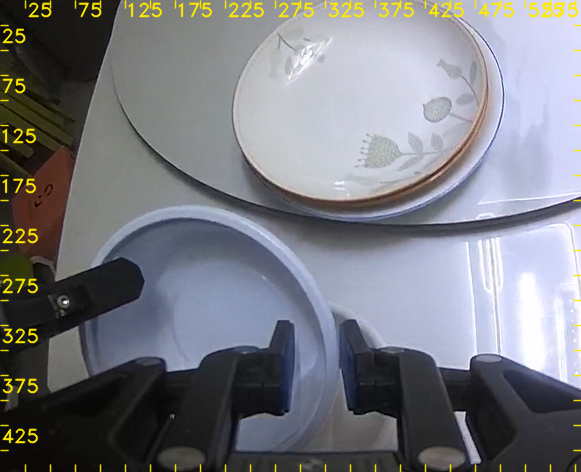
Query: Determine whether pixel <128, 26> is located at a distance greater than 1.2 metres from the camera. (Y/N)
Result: N.
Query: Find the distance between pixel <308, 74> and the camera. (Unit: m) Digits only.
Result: 0.340
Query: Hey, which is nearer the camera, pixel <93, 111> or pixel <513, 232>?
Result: pixel <513, 232>
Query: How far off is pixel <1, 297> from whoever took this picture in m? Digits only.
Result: 0.115
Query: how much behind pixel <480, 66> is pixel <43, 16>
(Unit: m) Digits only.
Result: 1.114
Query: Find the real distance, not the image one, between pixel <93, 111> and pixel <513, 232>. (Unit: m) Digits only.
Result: 0.495
